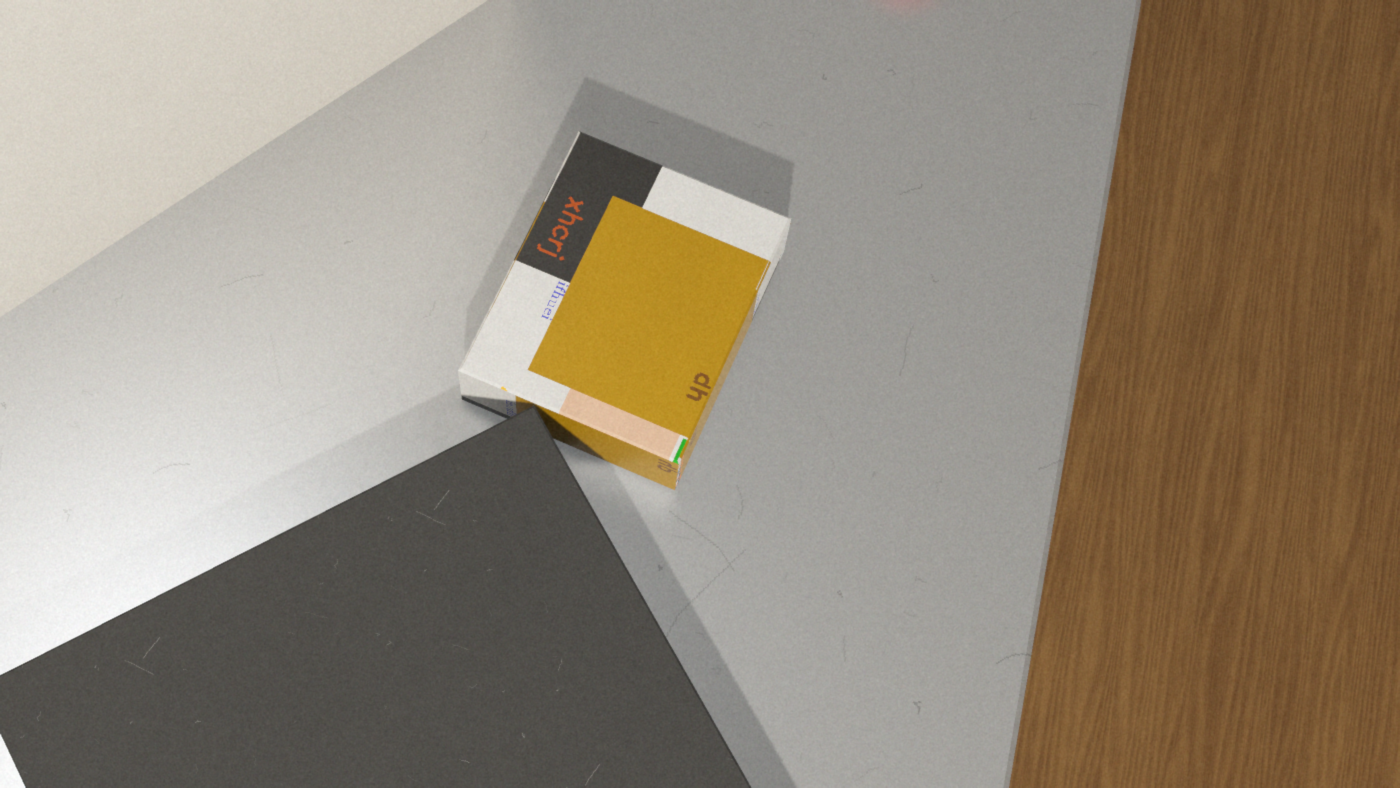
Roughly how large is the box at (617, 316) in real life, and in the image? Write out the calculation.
Real span ≈ 9.5 cm
Opposite edges: (561, 441), (683, 174)
Span in the image = √((683 - 561)² + (441 - 174)²) = 294 px
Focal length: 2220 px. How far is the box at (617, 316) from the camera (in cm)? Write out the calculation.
Depth = focal length × real span / span in the image = 2220 × 9.5 / 294 = 71.7 cm
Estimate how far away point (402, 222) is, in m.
0.73
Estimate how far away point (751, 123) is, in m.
0.76
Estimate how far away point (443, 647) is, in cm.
65.8
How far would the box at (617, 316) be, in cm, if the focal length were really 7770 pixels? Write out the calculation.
Depth = focal length × real span / span in the image = 7770 × 9.5 / 294 = 251.1 cm
